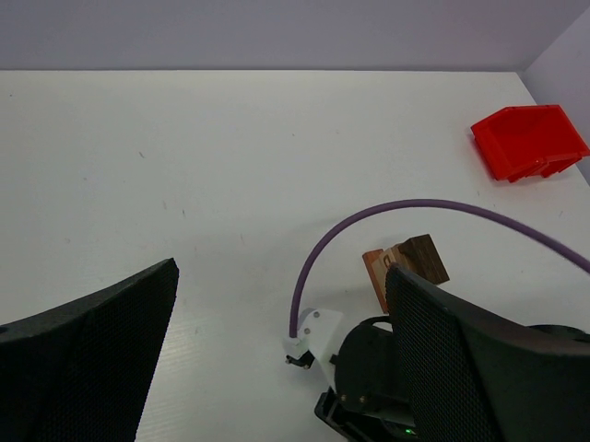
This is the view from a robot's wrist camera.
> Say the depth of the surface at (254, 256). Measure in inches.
19.5 inches
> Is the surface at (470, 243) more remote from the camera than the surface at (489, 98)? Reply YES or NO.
NO
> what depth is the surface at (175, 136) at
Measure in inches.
21.5 inches
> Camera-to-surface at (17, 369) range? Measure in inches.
2.6 inches
